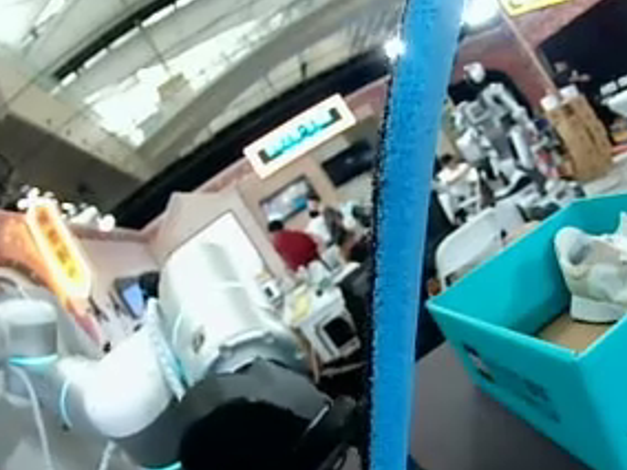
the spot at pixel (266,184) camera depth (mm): 7214
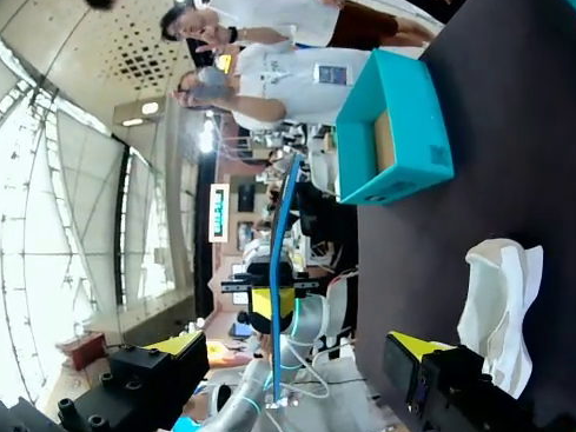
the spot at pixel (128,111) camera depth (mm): 5573
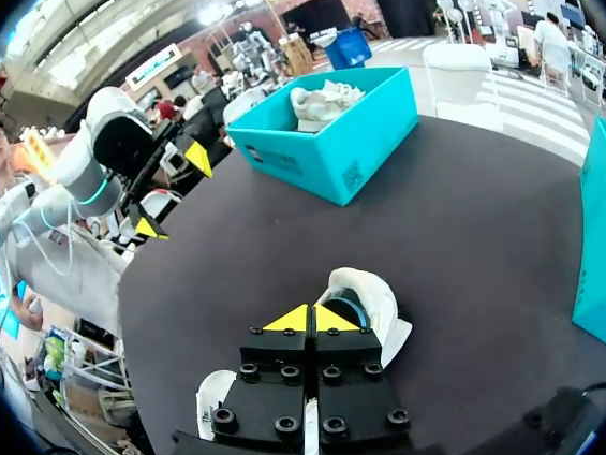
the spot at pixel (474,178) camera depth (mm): 291
